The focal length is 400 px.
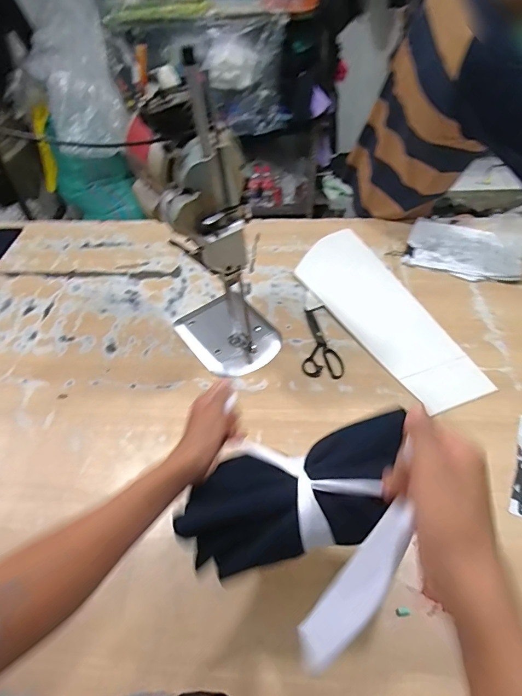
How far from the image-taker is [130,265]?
116.5 cm

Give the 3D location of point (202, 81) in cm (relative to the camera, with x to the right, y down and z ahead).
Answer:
(-7.4, -33.9, 50.8)

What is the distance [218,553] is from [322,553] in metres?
0.231

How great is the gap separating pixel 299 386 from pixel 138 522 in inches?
18.71

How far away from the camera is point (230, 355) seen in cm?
92.8

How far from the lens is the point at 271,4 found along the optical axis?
1538 mm

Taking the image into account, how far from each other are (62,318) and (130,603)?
28.21 inches

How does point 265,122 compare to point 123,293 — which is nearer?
point 123,293

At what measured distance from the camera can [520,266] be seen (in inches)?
40.76

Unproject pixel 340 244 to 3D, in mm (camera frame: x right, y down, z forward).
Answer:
(227, -296, 1140)

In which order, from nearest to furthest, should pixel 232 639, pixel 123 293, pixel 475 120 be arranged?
pixel 232 639 → pixel 475 120 → pixel 123 293

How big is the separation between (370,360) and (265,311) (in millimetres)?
299

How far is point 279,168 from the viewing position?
214.1cm

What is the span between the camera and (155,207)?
68.0cm

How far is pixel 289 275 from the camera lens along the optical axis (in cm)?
108.9

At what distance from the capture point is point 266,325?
0.979 metres

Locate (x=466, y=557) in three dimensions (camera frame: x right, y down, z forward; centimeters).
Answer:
(12.9, 13.1, 25.0)

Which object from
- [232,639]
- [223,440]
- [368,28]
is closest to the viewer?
[223,440]

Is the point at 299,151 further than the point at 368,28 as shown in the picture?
Yes

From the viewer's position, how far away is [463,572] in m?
0.248

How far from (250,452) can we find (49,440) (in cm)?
48.3

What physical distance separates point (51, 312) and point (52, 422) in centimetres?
35.0

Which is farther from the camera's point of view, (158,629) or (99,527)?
(158,629)
